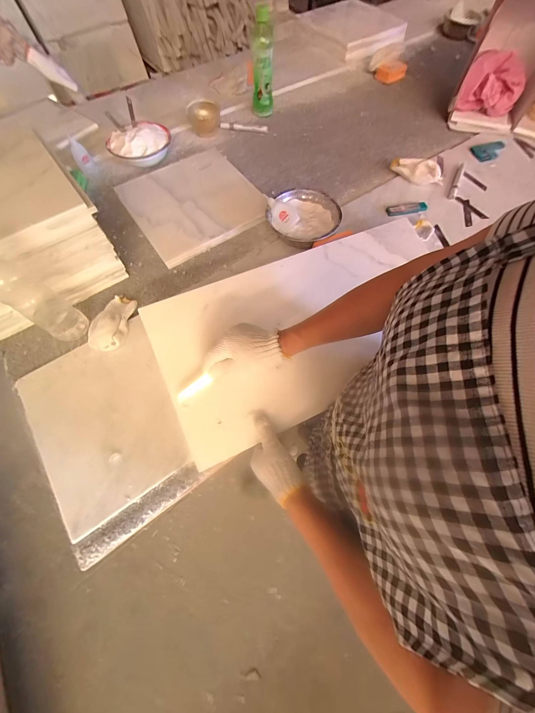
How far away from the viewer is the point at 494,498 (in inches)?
4.72

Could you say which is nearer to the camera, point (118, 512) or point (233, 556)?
point (118, 512)

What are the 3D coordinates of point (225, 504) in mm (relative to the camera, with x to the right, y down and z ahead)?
(-174, 612, 1045)

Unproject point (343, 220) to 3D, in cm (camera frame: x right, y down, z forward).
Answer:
(18.4, -32.7, 60.9)

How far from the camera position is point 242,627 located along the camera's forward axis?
2.952ft

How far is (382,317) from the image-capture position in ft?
1.148

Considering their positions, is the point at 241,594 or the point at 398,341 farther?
the point at 241,594

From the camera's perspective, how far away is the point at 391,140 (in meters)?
0.751

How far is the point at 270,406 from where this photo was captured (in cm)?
43.1

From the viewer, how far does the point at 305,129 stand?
2.541 ft

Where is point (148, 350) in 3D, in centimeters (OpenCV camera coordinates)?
(-22.3, -1.1, 47.4)

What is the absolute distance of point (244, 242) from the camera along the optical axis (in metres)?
0.598

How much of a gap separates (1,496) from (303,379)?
1.427 m

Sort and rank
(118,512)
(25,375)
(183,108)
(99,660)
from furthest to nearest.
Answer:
(99,660)
(183,108)
(25,375)
(118,512)

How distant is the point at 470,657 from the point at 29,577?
142.7 centimetres

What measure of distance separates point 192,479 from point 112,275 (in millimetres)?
443

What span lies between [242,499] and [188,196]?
42.89 inches

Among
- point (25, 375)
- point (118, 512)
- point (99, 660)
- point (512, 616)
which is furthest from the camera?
point (99, 660)

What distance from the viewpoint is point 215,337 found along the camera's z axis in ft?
1.495

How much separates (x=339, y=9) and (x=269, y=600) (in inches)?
87.17

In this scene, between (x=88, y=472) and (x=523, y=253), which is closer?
(x=523, y=253)

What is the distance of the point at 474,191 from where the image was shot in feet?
2.120

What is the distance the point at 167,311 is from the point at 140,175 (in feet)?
1.678
